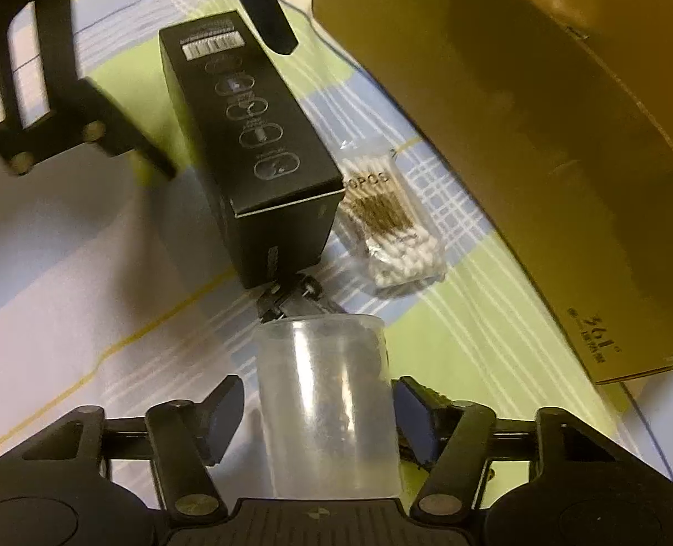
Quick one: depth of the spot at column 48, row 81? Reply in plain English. Depth: 3.6 inches.
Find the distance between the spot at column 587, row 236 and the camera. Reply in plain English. Looks like 6.5 inches.
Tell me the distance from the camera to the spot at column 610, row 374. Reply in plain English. 7.3 inches.
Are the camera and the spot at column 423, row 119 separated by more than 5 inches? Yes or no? yes
